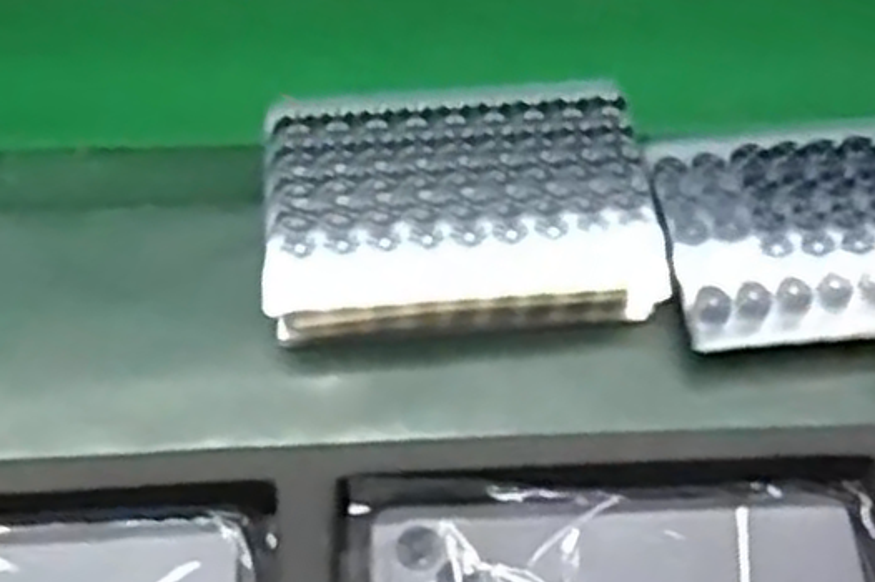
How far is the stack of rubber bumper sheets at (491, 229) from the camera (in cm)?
48.6
